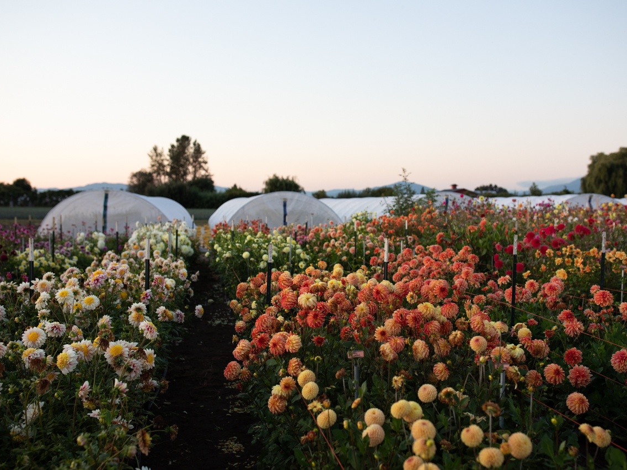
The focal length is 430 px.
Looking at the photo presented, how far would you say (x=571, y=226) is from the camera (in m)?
7.38

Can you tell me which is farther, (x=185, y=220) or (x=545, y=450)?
(x=185, y=220)

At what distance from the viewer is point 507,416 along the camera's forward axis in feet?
6.73

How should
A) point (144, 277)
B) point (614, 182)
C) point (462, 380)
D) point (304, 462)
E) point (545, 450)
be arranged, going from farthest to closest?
point (614, 182) → point (144, 277) → point (462, 380) → point (304, 462) → point (545, 450)

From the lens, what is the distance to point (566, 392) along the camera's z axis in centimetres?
244

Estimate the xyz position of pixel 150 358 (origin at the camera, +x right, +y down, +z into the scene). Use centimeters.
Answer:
(-87, 66, 234)

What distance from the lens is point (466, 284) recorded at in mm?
2819

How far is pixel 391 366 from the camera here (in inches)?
87.7

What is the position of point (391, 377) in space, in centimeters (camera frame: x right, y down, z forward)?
(40, 74, 224)

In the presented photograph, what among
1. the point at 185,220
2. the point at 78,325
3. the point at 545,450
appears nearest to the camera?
the point at 545,450

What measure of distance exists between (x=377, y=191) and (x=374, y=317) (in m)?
32.5

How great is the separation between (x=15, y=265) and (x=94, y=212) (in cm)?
832

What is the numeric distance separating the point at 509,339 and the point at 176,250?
21.5 ft

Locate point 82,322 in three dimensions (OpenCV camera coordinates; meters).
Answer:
(-1.53, 0.58, 2.94)

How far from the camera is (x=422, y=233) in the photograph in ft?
24.4

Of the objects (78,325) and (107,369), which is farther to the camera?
(78,325)

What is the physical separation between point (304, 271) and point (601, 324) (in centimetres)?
353

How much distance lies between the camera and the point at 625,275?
14.9 feet

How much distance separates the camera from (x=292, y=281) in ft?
9.25

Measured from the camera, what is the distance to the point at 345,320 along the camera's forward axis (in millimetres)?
2626

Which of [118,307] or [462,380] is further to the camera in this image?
[118,307]

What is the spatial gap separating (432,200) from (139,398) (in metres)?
10.0

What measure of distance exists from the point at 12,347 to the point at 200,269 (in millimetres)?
8232
